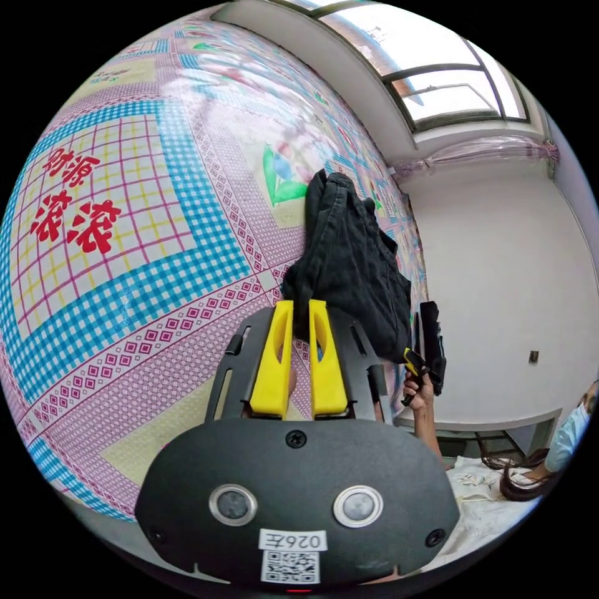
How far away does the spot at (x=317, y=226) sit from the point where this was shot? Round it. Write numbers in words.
Twenty-three centimetres.
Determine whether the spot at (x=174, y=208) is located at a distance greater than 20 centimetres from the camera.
No.
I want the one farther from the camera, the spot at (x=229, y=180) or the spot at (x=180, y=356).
The spot at (x=229, y=180).
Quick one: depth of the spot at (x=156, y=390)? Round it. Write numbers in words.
Ten centimetres.
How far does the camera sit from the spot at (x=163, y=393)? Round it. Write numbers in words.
Eleven centimetres.
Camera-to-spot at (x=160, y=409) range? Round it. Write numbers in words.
Ten centimetres.
